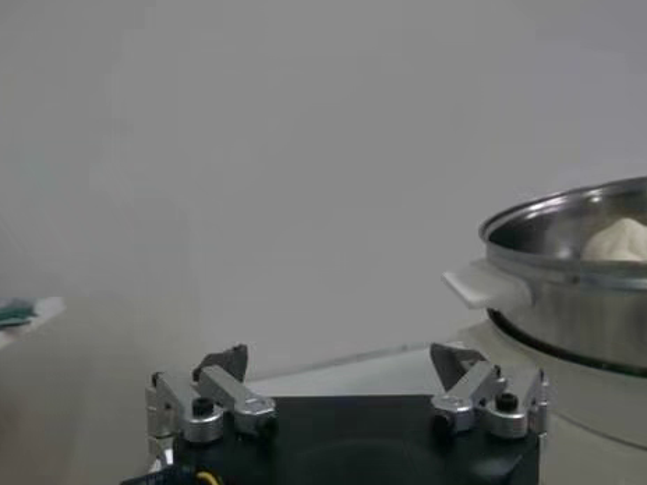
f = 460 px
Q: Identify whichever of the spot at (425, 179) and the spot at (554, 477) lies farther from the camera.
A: the spot at (425, 179)
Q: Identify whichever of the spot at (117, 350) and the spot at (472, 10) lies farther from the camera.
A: the spot at (117, 350)
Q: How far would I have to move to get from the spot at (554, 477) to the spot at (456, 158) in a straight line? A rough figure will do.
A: 424 millimetres
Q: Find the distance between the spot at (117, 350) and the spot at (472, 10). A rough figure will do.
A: 708 millimetres
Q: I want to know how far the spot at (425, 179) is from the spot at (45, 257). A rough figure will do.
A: 569 millimetres
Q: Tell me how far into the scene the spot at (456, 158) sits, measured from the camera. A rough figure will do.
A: 649 millimetres
